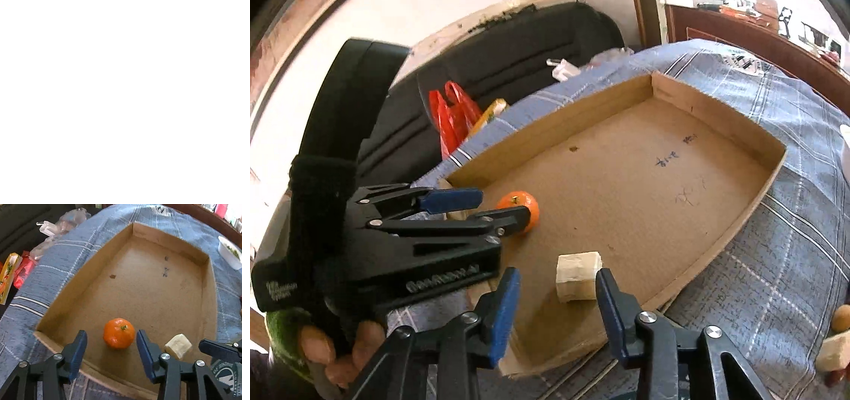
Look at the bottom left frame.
> Camera distance of the blue checked tablecloth at column 53, row 264? Round it. Reply in plain English.
Depth: 0.19 m.
> Okay, the spot at column 180, row 251 versus the spot at column 171, row 232: which one's closer to the camera? Reply in plain English.
The spot at column 180, row 251, it seems.
> Distance of the spot at column 171, row 232 relative to the shallow cardboard tray at column 85, row 282? Round it. Reply in plain English.
Around 0.32 m.
> I'd like the distance from the camera to the shallow cardboard tray at column 85, row 282. Round it. Reply in plain English.
About 0.18 m.
> What is the distance between the camera and the spot at column 85, row 358? Round it. Reply in plain English.
Depth: 0.14 m.
